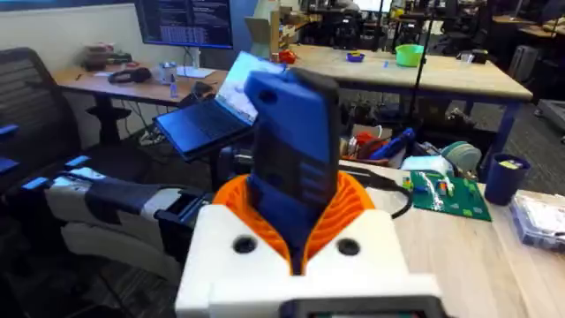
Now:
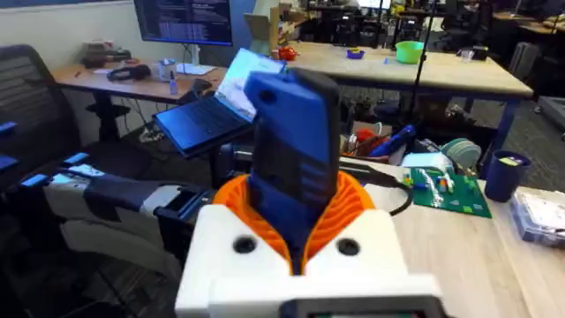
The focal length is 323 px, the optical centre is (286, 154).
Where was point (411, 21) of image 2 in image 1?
[411, 24]
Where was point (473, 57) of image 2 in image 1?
[473, 61]
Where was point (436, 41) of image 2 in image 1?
[436, 45]
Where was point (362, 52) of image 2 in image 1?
[362, 55]
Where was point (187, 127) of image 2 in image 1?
[187, 130]
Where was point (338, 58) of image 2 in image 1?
[338, 61]
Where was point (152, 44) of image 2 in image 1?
[153, 47]
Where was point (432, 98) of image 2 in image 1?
[432, 101]
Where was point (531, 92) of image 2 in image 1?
[530, 95]
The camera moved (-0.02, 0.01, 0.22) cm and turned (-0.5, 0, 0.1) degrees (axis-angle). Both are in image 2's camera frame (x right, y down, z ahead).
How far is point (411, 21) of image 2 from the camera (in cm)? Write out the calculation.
Same point in image 1: (411, 24)
Lens distortion: small
Corrected for the turn = (411, 24) rotated by (0.5, 0, -0.1) degrees = (411, 20)
Disparity in y = 20 - 21 = -1 px, too small to triangulate
Depth by eye ≈ 261.9 cm
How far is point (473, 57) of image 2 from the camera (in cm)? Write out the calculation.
Same point in image 1: (473, 61)
Lens distortion: small
Corrected for the turn = (473, 61) rotated by (0.5, 0, -0.1) degrees = (473, 58)
Disparity in y = 58 - 57 = 1 px, too small to triangulate
Depth by eye ≈ 253.4 cm
